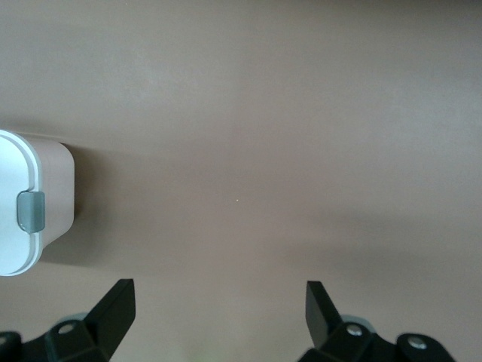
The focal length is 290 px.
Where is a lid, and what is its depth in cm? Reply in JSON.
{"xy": [22, 197], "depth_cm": 42.8}
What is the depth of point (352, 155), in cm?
56.5
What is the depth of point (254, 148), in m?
0.57
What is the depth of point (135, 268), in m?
0.62
